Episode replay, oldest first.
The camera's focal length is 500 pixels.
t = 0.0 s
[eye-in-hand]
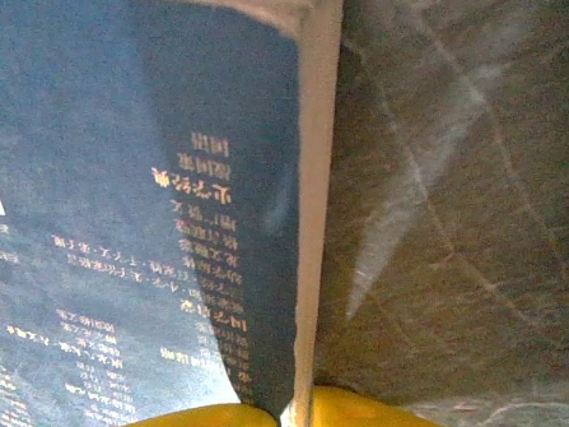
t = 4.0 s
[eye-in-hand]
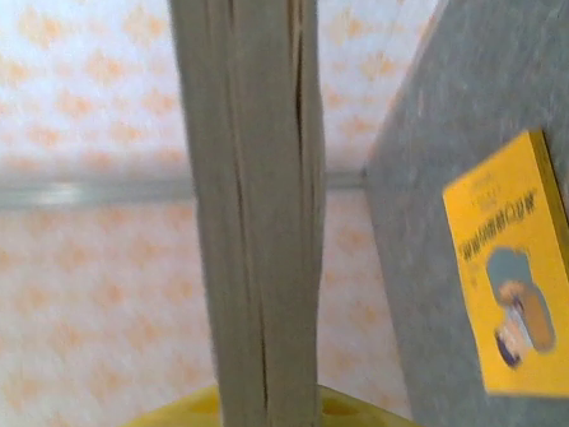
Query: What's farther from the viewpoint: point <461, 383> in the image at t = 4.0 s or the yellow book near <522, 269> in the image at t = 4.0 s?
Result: point <461, 383> in the image at t = 4.0 s
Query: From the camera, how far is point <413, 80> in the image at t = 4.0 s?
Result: about 66.6 centimetres
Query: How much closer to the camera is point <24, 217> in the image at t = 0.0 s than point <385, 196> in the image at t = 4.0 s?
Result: 72.3 centimetres
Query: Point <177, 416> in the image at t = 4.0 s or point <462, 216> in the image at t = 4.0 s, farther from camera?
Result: point <462, 216> in the image at t = 4.0 s
